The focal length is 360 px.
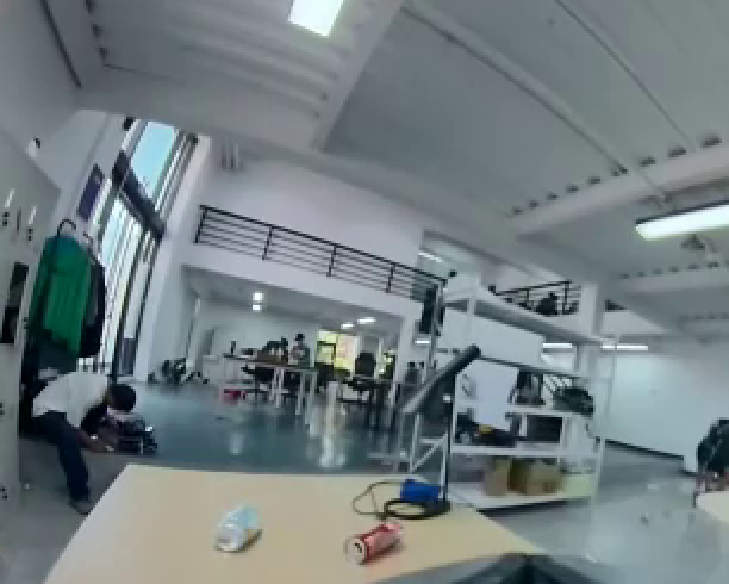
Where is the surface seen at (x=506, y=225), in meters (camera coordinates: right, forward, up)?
(1.301, 3.317, 0.686)

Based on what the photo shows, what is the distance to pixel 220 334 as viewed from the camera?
21.097ft

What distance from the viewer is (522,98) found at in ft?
6.351

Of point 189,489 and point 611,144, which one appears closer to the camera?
point 189,489

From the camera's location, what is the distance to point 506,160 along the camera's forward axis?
8.377 ft

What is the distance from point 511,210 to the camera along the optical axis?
3.231 meters

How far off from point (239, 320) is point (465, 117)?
16.425 ft

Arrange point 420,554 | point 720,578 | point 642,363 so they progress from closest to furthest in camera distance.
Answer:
point 420,554 → point 720,578 → point 642,363

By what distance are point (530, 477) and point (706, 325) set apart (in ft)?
12.271

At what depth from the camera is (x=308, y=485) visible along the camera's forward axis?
1.078 m

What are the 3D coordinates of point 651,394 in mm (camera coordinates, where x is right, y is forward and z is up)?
(4396, 4206, -1483)

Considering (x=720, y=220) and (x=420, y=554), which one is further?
(x=720, y=220)

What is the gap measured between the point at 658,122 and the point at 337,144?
7.331 ft

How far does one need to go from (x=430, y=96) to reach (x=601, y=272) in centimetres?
291.3

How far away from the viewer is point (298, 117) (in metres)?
2.785

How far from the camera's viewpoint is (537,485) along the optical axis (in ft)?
8.522

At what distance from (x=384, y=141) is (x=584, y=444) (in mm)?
3463

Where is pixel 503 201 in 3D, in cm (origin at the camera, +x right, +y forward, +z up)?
(118.5, 310.7, 85.7)

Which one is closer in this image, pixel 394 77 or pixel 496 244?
pixel 394 77

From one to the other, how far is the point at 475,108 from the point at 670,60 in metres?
1.167

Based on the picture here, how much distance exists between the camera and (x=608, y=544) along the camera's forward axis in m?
1.849

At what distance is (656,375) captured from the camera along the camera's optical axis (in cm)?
421.6

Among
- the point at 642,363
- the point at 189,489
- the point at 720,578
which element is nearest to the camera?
the point at 189,489
